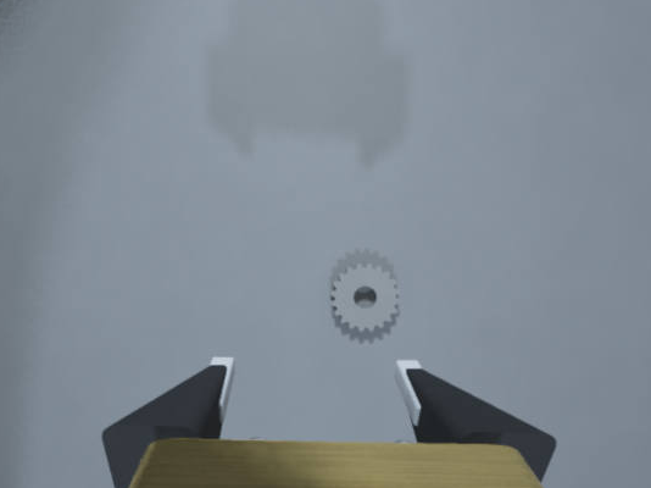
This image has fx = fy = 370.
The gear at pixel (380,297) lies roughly 3.9 inches from the fingertips.
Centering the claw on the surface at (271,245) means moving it 0.9 inches left and 0.5 inches up.
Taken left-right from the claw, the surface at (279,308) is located 0.7 inches left.
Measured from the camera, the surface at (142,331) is 9.9 inches away.
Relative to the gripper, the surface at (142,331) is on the left.
